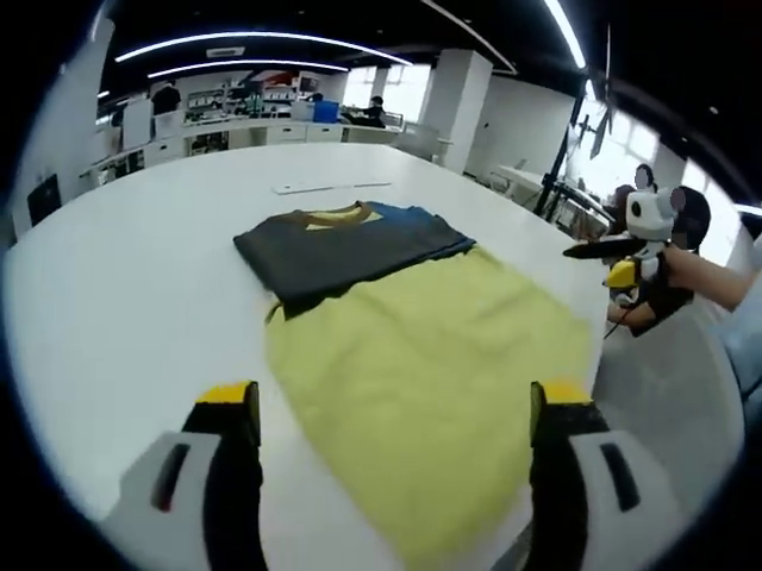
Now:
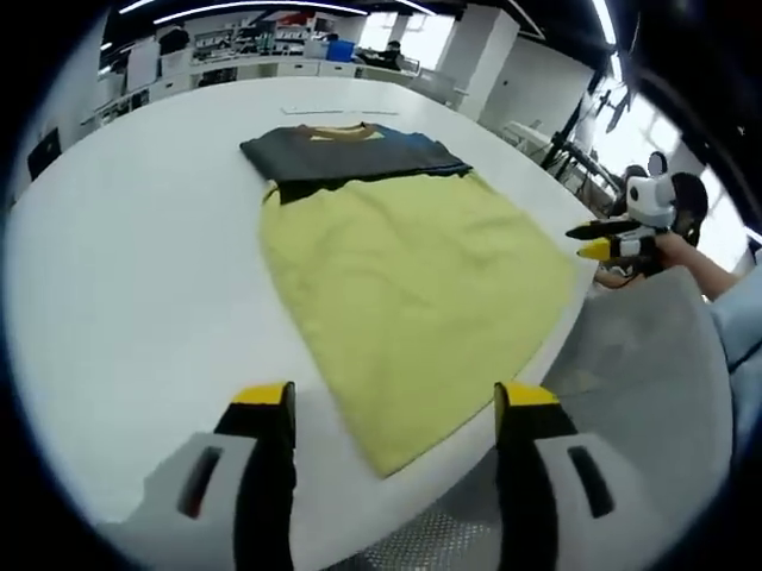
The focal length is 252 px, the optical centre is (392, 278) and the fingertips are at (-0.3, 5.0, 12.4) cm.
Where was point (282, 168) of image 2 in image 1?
[283, 276]
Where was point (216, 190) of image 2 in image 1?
[214, 299]
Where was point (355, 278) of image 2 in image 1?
[375, 404]
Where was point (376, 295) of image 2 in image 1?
[399, 419]
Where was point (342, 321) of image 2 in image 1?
[369, 453]
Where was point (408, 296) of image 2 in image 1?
[430, 413]
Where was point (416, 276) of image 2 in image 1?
[435, 389]
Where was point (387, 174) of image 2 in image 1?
[391, 268]
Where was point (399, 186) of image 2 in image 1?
[405, 279]
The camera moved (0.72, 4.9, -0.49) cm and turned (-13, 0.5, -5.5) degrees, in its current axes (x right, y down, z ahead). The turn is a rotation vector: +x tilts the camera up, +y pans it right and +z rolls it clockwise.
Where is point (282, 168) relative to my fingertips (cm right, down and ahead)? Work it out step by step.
In image 1: (283, 276)
Lens distortion: too large to triangulate
Estimated depth: about 23.0 cm
Right of the camera: about -11.6 cm
Down from the camera: about -11.6 cm
Offset = (right, down, depth) - fingertips = (-11.6, -11.6, 23.0) - (-0.3, 5.0, 12.4) = (-11.3, -16.6, 10.6) cm
Is that point where the fingertips would close? no
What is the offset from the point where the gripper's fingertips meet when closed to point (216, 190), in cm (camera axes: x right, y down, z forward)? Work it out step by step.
In image 1: (214, 299)
Lens distortion: too large to triangulate
Estimated depth: about 20.5 cm
Right of the camera: about -18.6 cm
Down from the camera: about -9.2 cm
Offset = (right, down, depth) - fingertips = (-18.6, -9.2, 20.5) - (-0.3, 5.0, 12.4) = (-18.3, -14.2, 8.1) cm
Is that point where the fingertips would close? no
